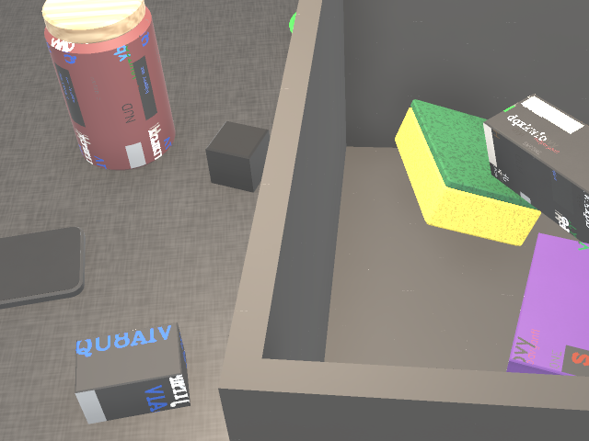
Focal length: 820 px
Distance of the box located at (132, 373) from the lens, in inches?
Answer: Approximately 19.5 in.
Distance of the point at (223, 438) relative to the box located at (132, 373), in inches?
Answer: Approximately 2.7 in.
Range to the point at (551, 98), in inches?
Answer: Approximately 24.9 in.
At what distance from the camera does the sponge located at (459, 175) appear, in inches?
Answer: Approximately 21.0 in.
